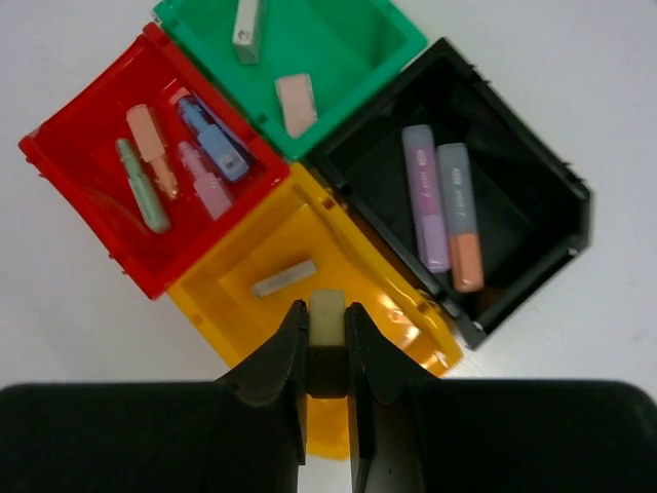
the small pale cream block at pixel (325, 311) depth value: 5.0 inches
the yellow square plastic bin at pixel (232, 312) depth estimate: 12.0 inches
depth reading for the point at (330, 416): 12.1 inches
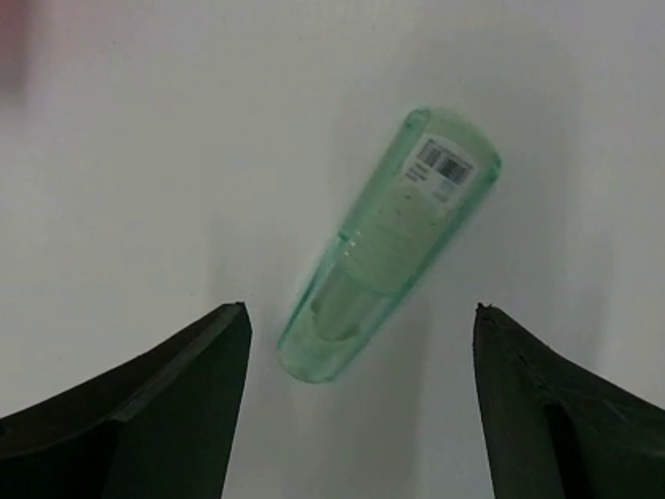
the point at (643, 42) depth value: 5.9 inches
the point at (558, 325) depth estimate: 6.9 inches
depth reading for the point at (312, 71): 6.3 inches
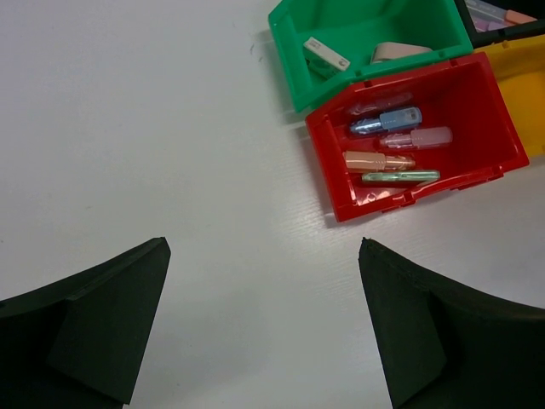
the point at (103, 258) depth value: 13.7 inches
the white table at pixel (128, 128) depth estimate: 14.7 inches
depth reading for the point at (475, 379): 2.5 inches
